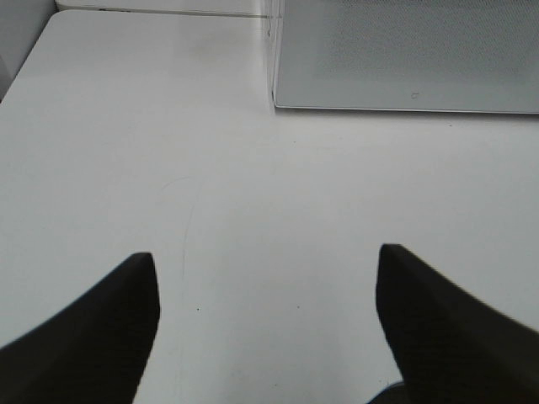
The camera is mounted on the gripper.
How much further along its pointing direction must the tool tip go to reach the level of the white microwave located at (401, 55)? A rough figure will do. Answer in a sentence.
The remaining forward travel before the fingers are even with the white microwave located at (401, 55) is 36 cm.
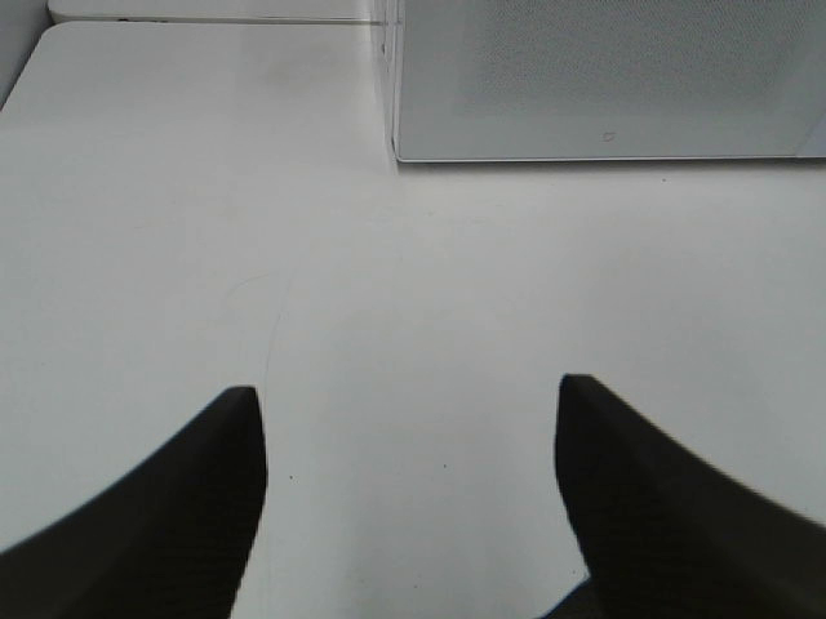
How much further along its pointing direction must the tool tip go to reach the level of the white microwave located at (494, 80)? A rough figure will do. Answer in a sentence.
The remaining forward travel before the fingers are even with the white microwave located at (494, 80) is 36 cm.
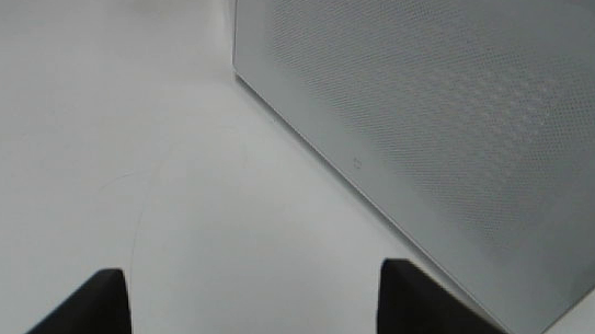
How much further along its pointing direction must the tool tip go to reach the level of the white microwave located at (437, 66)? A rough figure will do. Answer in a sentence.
The remaining forward travel before the fingers are even with the white microwave located at (437, 66) is 20 cm.
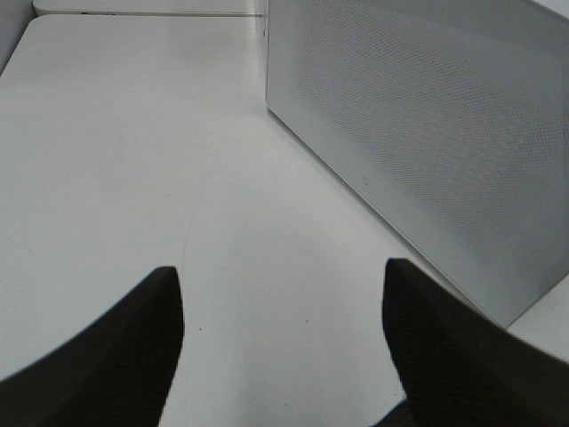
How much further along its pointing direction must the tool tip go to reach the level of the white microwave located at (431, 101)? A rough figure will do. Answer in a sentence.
The remaining forward travel before the fingers are even with the white microwave located at (431, 101) is 20 cm.
